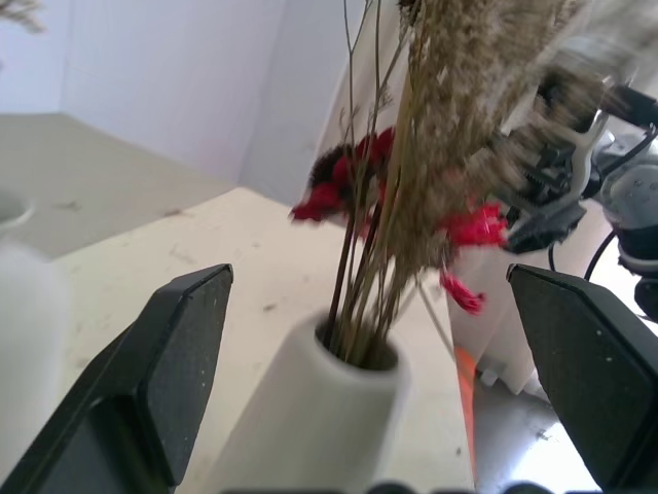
Query: Relative to the camera, is the spot at (458, 203) nearer than the spot at (627, 145)? True or false?
Result: True
Query: Can you see whether the spot at (87, 371) or the spot at (453, 53) is farther from the camera?
Result: spot at (453, 53)
Query: Depth of the spot at (371, 352) from the viewer? Measure in m. Just the number.
Result: 0.145
Query: camera to the spot at (362, 377) distance pls
Measure in m. Just the number.
Result: 0.123
Query: What's the depth to the spot at (158, 383)? Measure in m. Just the number.
Result: 0.062
